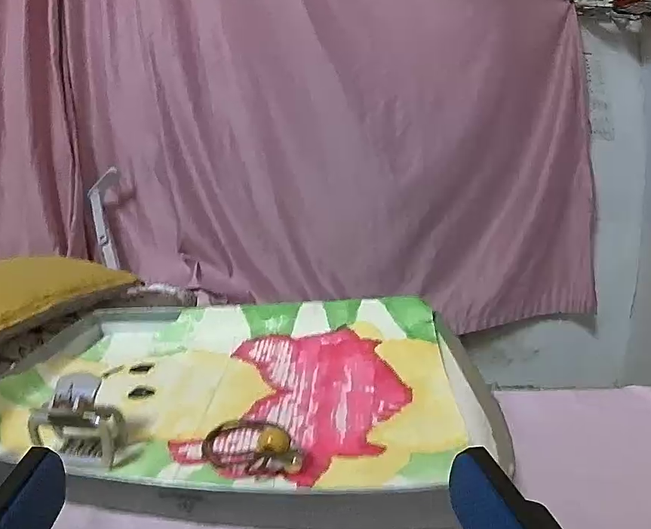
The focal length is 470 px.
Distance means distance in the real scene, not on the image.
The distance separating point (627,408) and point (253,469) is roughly 29 centimetres.
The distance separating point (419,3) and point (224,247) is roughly 96 centimetres.
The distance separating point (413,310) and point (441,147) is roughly 92 centimetres.
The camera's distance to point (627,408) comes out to 30 centimetres.
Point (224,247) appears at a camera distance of 145 centimetres.
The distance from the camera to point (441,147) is 123 centimetres.
